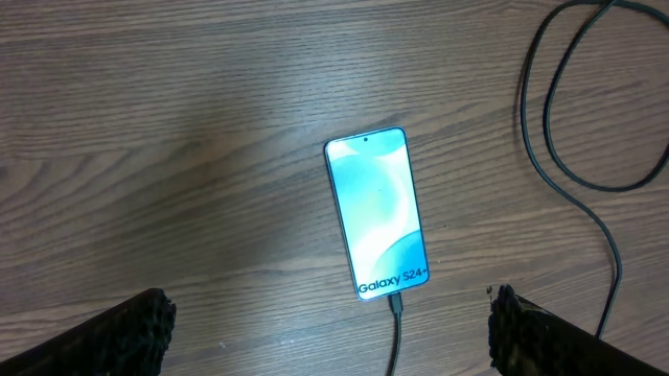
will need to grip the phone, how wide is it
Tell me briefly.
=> Probably around 7.4 centimeters.
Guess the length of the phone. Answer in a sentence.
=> It measures roughly 15.5 centimeters.
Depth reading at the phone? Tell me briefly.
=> Close to 30.6 centimeters.
